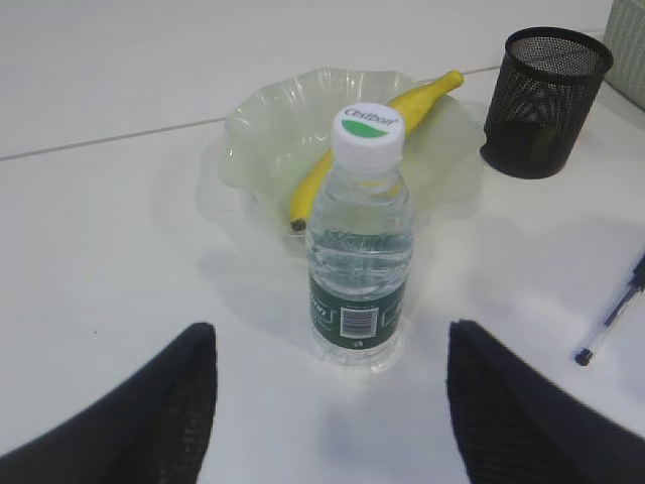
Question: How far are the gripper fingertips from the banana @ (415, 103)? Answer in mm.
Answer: About 348 mm.

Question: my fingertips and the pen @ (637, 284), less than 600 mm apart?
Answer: Yep.

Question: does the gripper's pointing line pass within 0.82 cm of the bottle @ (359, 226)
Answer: Nope.

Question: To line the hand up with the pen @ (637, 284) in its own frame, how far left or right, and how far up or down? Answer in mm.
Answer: Right 226 mm, down 99 mm.

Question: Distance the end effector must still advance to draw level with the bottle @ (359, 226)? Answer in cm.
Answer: About 12.3 cm.

